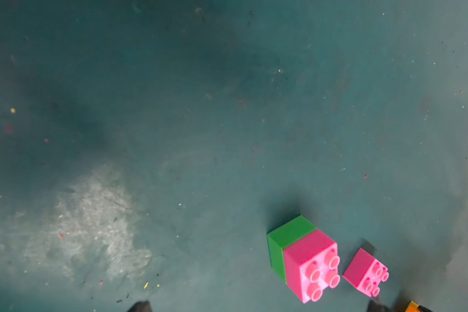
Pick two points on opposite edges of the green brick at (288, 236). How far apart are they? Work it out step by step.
True span ~ 4.1 cm
Edges: (271, 266), (301, 215)
Span in pixels = sqrt((301 - 271)**2 + (266 - 215)**2) = 59 px
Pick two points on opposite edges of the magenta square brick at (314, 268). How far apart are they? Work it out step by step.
True span ~ 3.6 cm
Edges: (297, 241), (326, 287)
Span in pixels = sqrt((326 - 297)**2 + (287 - 241)**2) = 54 px
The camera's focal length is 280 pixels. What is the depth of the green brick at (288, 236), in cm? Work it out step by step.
Depth = focal length * true span / span in pixels = 280 * 4.1 / 59 = 19.5 cm
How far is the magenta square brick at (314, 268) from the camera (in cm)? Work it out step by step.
Depth = focal length * true span / span in pixels = 280 * 3.6 / 54 = 18.7 cm
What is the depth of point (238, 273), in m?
0.20
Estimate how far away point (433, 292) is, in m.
0.42
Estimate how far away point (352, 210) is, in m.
0.25
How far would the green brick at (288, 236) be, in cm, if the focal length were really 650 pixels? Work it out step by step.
Depth = focal length * true span / span in pixels = 650 * 4.1 / 59 = 45.2 cm
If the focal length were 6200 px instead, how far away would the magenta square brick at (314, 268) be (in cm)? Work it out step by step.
Depth = focal length * true span / span in pixels = 6200 * 3.6 / 54 = 413.3 cm
